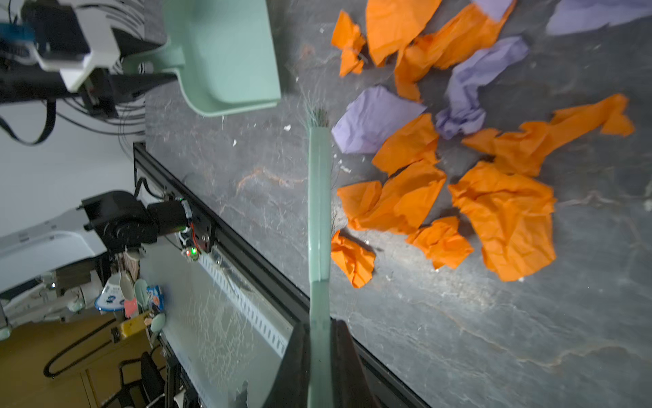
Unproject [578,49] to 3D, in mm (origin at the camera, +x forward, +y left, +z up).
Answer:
(143, -163, 90)

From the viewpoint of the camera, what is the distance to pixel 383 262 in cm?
24.2

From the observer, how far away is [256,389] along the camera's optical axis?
0.422m

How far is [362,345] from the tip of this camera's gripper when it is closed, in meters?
0.214

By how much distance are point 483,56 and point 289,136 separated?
0.671 feet

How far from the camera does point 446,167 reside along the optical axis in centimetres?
19.7

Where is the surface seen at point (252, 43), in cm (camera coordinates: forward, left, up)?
(26.3, 7.6, 17.3)

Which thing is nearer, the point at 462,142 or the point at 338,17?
the point at 462,142

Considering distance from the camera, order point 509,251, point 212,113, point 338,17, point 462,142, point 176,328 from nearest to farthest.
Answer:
point 509,251, point 462,142, point 338,17, point 212,113, point 176,328

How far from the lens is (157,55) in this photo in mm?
277

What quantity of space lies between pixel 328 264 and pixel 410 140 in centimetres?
14.6

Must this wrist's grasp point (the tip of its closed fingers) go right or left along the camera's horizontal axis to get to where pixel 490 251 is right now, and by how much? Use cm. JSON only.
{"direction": "right", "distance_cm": 12.5}

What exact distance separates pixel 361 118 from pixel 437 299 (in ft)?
0.584

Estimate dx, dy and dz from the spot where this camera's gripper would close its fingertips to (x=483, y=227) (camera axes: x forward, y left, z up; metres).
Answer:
(0.075, -0.124, 0.034)

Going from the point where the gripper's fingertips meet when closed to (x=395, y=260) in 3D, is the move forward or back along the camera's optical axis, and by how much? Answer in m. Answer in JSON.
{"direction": "forward", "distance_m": 0.139}

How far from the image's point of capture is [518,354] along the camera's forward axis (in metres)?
0.182

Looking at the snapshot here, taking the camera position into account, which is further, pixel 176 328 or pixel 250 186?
pixel 176 328

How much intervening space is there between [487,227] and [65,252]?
523 mm

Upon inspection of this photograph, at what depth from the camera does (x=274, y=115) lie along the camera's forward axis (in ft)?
0.996

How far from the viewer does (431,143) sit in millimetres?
192

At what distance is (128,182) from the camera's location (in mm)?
662

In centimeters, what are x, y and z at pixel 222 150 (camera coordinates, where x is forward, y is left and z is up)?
(38.7, 16.4, 8.4)

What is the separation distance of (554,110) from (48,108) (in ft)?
1.596

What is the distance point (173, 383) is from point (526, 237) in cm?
91.2

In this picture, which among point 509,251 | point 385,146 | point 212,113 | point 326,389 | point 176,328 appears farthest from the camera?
point 176,328

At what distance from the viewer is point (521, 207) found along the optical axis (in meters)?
0.157

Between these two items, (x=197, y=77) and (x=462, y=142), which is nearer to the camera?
(x=462, y=142)
